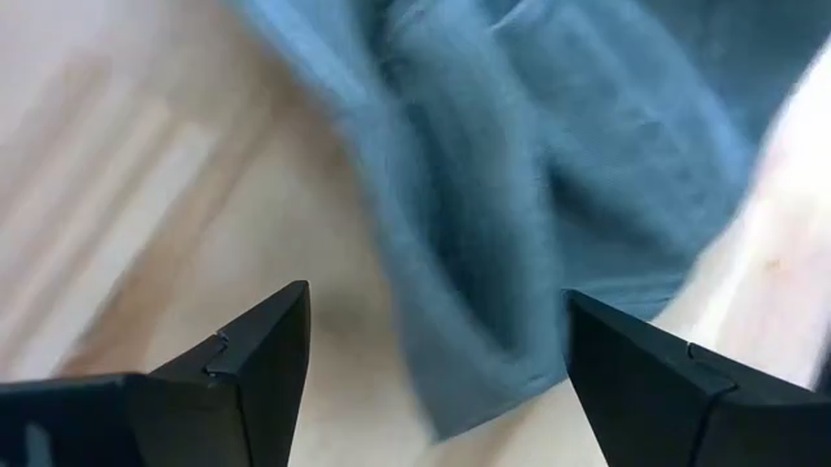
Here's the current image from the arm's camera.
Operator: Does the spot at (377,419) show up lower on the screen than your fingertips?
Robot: yes
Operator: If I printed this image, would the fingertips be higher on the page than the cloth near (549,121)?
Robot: no
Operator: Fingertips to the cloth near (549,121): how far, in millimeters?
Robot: 60 millimeters
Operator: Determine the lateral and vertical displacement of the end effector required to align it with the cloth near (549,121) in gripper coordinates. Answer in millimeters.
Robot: 27 millimeters to the right; 46 millimeters up
